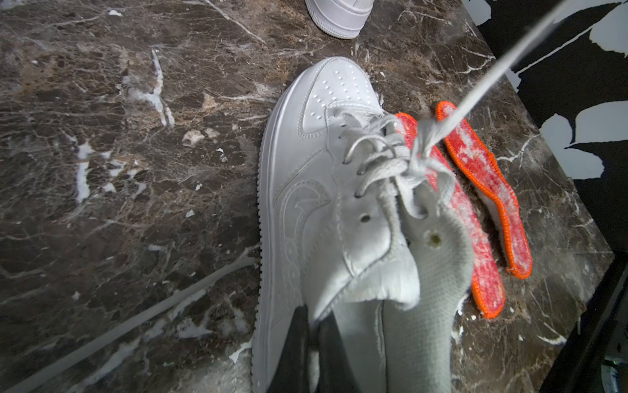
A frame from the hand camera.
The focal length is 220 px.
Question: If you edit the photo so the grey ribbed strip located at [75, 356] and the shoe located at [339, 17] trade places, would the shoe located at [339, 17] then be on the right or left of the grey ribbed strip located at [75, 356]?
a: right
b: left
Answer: b

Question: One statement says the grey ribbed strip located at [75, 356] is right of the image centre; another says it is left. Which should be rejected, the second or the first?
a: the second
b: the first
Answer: b

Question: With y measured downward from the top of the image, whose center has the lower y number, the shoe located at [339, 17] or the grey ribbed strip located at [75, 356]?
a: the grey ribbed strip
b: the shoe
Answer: b

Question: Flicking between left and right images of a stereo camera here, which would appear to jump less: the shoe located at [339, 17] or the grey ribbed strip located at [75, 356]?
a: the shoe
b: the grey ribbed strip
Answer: a

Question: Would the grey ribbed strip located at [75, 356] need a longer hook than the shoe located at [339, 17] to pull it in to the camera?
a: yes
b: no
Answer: b

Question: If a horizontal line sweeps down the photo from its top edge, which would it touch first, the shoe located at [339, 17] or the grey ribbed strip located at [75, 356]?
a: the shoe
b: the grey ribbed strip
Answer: a

